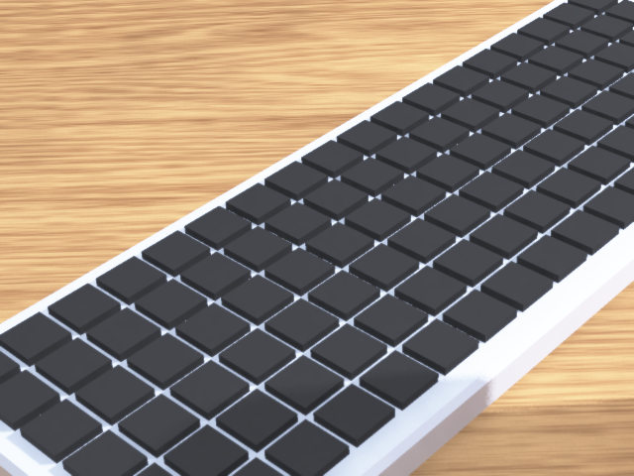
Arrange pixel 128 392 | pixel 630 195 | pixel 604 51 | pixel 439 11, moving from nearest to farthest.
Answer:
1. pixel 128 392
2. pixel 630 195
3. pixel 604 51
4. pixel 439 11

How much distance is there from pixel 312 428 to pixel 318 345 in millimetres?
35

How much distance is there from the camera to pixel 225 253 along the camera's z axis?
409 mm

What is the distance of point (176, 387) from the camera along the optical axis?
1.160 feet

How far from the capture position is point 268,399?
348 mm

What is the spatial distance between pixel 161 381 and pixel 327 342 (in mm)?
50

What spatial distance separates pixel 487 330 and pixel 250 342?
0.230 feet

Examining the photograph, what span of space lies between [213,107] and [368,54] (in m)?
0.08

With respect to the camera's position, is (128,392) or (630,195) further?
(630,195)

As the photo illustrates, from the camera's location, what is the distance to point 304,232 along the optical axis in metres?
0.41

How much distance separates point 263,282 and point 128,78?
185 mm

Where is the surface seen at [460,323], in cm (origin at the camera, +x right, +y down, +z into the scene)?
(4.3, 2.6, 37.2)

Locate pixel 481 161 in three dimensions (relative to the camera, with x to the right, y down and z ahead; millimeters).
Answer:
(59, -27, 445)

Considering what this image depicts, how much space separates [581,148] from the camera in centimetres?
45.2

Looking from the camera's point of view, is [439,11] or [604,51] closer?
[604,51]

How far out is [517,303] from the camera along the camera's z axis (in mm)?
379

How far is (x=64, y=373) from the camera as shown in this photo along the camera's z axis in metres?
0.36

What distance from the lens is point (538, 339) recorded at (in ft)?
1.22

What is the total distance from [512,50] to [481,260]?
0.15 metres

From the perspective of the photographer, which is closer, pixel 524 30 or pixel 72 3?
pixel 524 30

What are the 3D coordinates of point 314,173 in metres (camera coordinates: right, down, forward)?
(-0.001, -0.023, 0.443)

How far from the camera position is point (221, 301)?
0.39m

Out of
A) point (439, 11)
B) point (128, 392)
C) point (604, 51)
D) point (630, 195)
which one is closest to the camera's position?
point (128, 392)
